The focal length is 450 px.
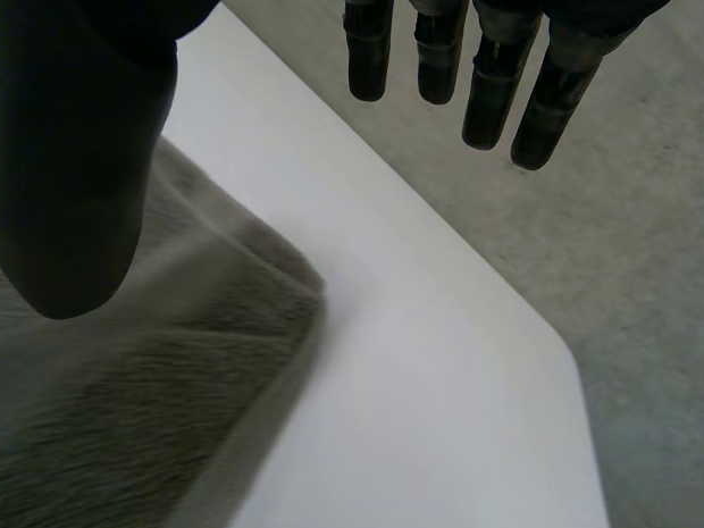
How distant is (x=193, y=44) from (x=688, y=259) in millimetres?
591

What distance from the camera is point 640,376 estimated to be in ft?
1.924

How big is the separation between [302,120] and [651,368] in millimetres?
538

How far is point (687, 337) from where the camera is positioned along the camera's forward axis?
0.549m

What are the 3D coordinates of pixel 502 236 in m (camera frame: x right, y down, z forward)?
(0.194, -0.035, 0.578)

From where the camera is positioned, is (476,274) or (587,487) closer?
(587,487)

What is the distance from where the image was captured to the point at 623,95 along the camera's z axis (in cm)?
47.6

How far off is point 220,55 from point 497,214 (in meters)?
0.373

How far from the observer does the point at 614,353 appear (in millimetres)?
587

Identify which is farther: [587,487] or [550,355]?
[550,355]

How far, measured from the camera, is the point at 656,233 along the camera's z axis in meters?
0.517

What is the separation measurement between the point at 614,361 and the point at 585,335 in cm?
5.2

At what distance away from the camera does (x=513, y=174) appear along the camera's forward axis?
544 mm

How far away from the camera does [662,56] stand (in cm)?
45.2

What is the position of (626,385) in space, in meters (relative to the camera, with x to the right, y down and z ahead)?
(0.368, 0.163, 0.598)

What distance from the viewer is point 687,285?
1.729 feet

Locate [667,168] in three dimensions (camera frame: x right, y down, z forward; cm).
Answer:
(34.7, -10.5, 48.9)

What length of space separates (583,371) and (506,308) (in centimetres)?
18.3

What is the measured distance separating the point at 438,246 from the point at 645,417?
0.388 meters

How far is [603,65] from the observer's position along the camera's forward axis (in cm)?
47.1
